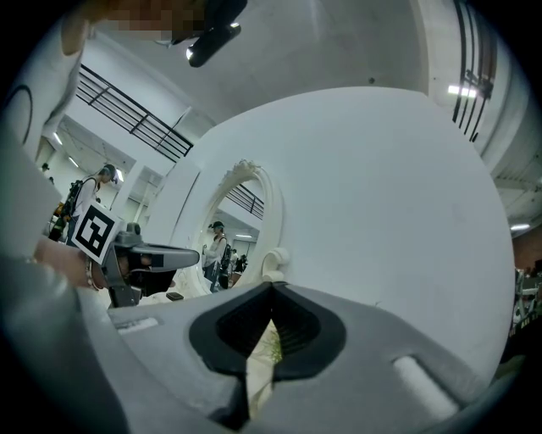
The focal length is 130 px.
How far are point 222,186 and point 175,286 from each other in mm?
631

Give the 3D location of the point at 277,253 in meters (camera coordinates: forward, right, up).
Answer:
(0.347, 0.013, -0.100)

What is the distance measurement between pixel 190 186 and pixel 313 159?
125.7 cm

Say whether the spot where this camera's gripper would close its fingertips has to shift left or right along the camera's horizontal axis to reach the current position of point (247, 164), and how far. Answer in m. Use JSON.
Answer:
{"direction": "left", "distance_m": 0.118}

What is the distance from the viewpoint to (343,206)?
328 mm

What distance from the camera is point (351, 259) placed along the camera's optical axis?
10.53 inches

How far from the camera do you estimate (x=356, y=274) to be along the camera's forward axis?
0.817ft

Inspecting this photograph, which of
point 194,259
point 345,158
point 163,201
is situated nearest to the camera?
point 194,259

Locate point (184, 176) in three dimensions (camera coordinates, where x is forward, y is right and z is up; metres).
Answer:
(1.140, -0.921, 0.418)

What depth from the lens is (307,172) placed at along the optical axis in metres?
0.439

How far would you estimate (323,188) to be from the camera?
0.381 metres

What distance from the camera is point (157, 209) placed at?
956 mm

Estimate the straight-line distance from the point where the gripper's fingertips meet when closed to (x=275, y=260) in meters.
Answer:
0.244

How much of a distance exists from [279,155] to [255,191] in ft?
0.684

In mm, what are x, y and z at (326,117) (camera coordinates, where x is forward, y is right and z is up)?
(524, 272, 506)

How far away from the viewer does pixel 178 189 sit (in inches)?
43.09

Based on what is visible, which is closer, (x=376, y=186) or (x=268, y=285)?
(x=268, y=285)

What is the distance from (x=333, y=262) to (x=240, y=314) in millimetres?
283

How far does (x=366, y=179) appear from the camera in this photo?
0.320 metres

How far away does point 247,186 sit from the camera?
24.77 inches

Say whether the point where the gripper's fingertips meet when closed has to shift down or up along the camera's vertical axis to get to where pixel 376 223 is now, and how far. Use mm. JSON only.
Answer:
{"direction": "up", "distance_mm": 37}

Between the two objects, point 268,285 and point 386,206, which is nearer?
point 268,285

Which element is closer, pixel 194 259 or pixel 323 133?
pixel 194 259

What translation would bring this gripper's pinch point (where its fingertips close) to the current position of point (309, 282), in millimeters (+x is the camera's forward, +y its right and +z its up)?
(189, 100, -113)

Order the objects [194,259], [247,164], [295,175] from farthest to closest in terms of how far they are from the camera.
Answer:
[247,164], [295,175], [194,259]

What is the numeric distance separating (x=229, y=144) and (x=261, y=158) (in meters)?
0.631

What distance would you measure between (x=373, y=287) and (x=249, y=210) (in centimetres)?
50.3
